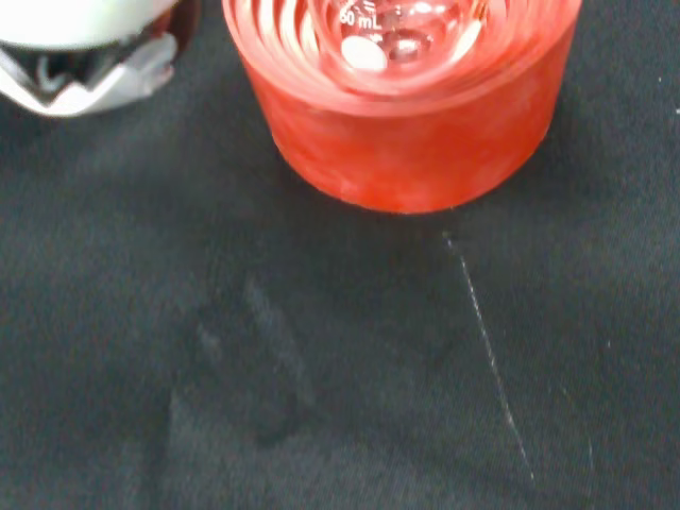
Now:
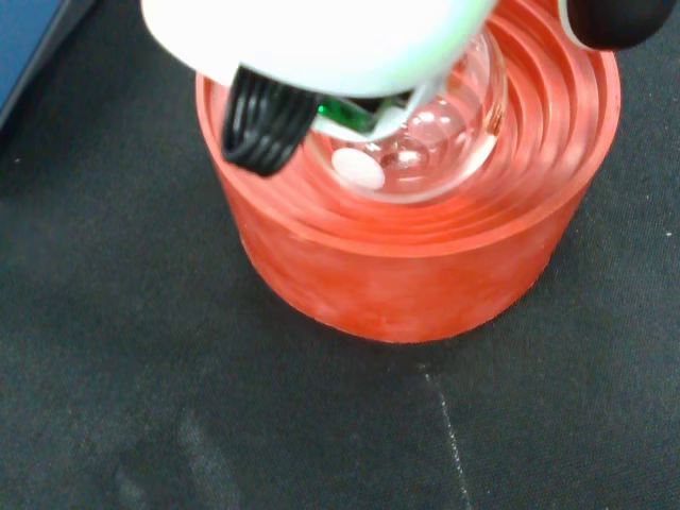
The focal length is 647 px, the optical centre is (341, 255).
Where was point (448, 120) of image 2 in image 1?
[444, 5]
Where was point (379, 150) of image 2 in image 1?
[381, 39]
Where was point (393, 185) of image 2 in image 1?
[395, 69]
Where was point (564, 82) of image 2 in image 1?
out of view
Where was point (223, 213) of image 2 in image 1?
[259, 117]
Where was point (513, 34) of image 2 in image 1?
out of view
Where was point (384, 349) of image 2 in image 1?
[402, 221]
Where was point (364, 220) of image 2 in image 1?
[373, 97]
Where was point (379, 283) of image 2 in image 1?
[387, 149]
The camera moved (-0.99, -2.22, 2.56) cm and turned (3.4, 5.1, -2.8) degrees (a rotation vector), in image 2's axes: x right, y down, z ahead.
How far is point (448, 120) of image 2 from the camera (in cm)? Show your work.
In image 1: (444, 5)
Lens distortion: small
With the camera's turn undone = (444, 5) rotated by (-3.4, -5.1, 2.8) degrees = (395, 54)
Parallax in y = 54 - 120 = -66 px
Pixels from centre = 54 - 255 = -201 px
Depth = (focal length · move down - pixels from centre · move ahead) / parallax = (647 · (-2.22) - (-201) · 2.56) / (-66) = (-1436.34 - (-514.56)) / (-66) = -921.78 / (-66) = 14.0 cm
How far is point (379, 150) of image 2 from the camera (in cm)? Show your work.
In image 1: (381, 39)
Lens distortion: small
With the camera's turn undone = (381, 39) rotated by (-3.4, -5.1, 2.8) degrees = (333, 82)
Parallax in y = 82 - 150 = -68 px
Pixels from centre = 82 - 255 = -173 px
Depth = (focal length · move down - pixels from centre · move ahead) / parallax = (647 · (-2.22) - (-173) · 2.56) / (-68) = (-1436.34 - (-442.88)) / (-68) = -993.46 / (-68) = 14.6 cm
